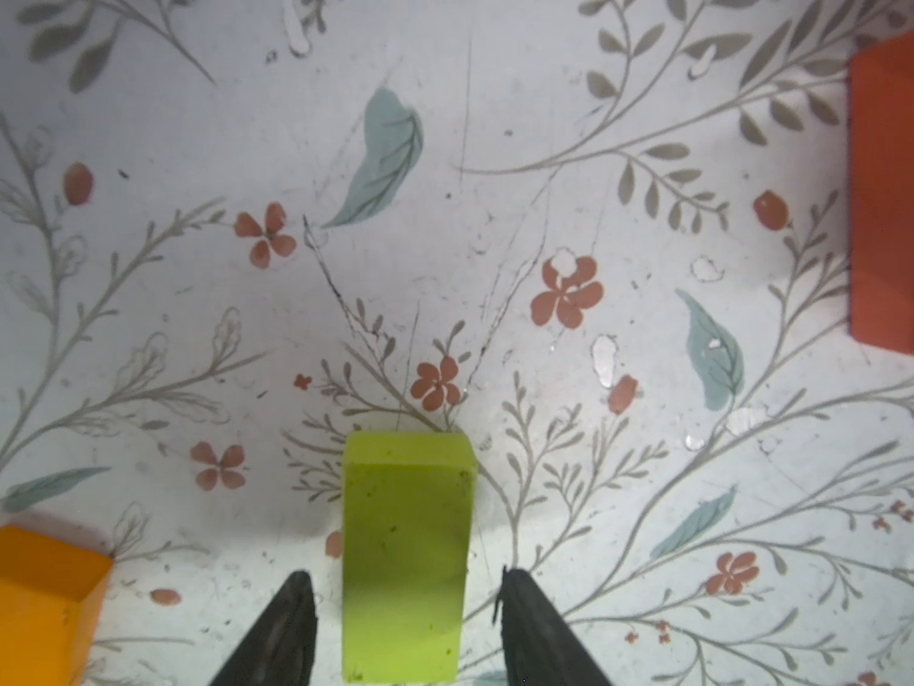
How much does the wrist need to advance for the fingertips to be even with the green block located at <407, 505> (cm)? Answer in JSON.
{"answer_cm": 0.6}
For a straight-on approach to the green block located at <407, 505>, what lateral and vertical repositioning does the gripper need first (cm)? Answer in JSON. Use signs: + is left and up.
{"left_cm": 0.1, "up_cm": 2.1}
